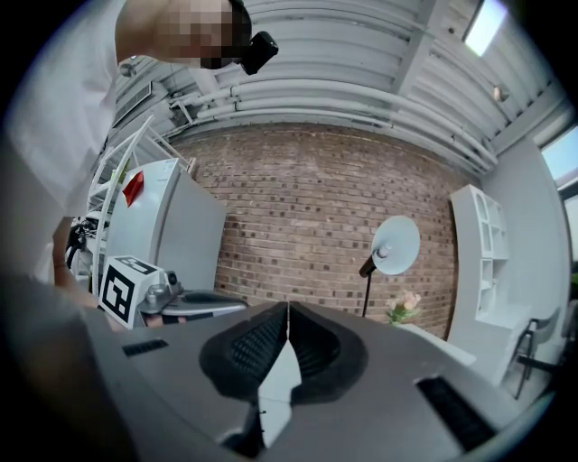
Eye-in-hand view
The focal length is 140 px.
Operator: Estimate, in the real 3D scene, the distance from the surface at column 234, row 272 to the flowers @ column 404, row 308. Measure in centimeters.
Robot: 104.4
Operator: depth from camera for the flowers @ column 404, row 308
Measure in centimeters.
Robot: 46.6
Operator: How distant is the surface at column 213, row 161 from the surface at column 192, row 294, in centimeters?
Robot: 141.8
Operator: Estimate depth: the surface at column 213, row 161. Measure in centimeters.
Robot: 116.4
